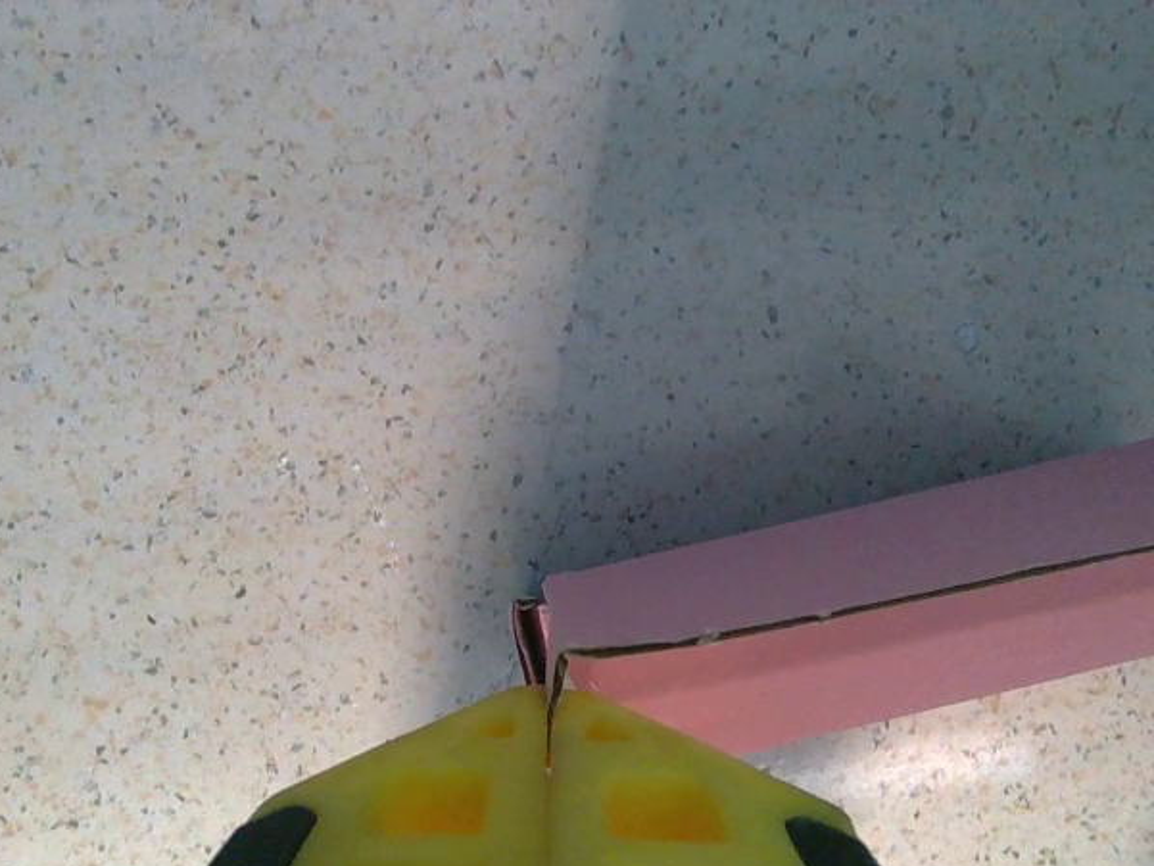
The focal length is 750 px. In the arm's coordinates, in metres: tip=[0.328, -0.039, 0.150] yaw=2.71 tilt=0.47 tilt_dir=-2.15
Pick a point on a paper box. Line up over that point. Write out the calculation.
Paper box: pixel (968, 590)
Going straight down, the gripper lands at: (520, 568)
Gap right in the image: about 0.071 m
Gap up in the image: about 0.013 m (measured parallel to the ground, though from here the point appears below the landing spot)
Image right, in the arm's axes = (cos(yaw), sin(yaw)) = (cos(2.71), sin(2.71)) = (-0.908, 0.418)
Image up, in the arm's axes = (-sin(yaw), cos(yaw)) = (-0.418, -0.908)
Move = gap right * image right + gap up * image up = 0.071 * (-0.908, 0.418) + 0.013 * (-0.418, -0.908) = (-0.070, 0.018) m
Goal = tip + move = (0.328, -0.039) + (-0.070, 0.018) = (0.258, -0.021) m
Length of the move = sqrt((-0.070)^2 + 0.018^2) = 0.072 m
Lined up before the move (within 0.02 m)? 0.072 >= 0.02, so no
